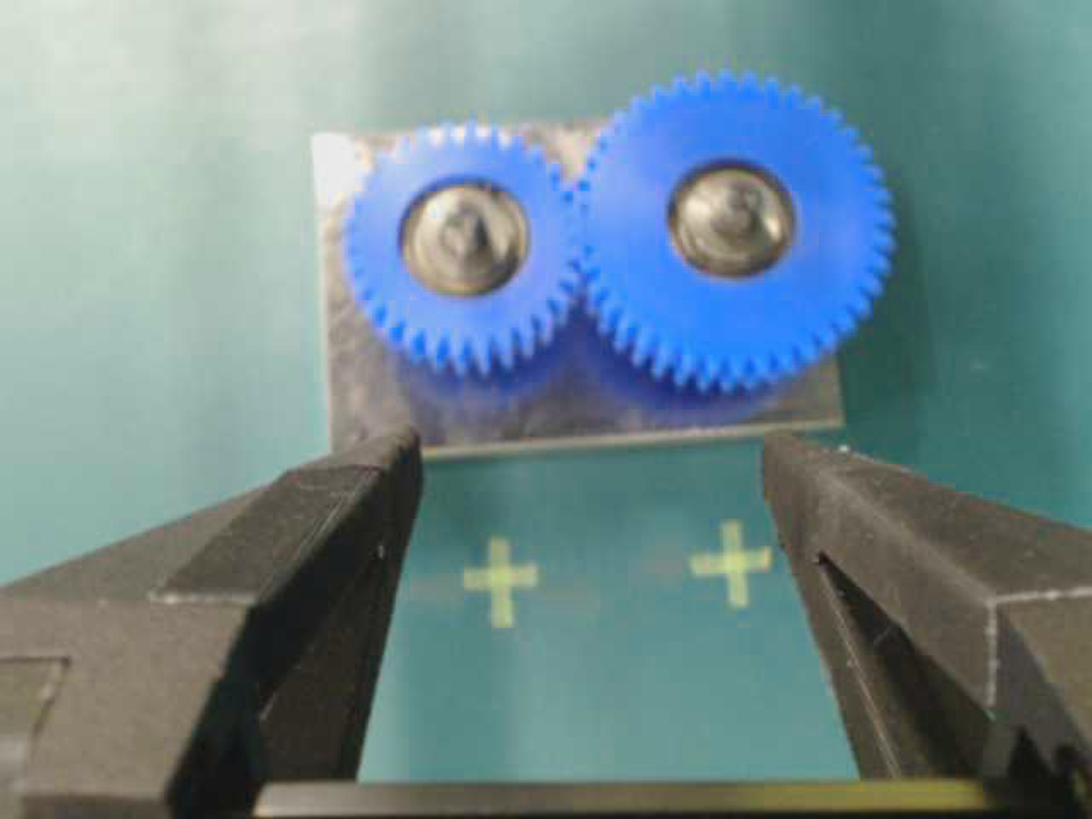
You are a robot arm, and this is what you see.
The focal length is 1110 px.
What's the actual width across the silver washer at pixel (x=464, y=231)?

1.3 inches

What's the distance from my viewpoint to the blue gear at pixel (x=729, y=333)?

11.3 inches

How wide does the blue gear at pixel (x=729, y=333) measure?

3.2 inches

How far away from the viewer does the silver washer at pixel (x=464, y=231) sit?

11.1 inches

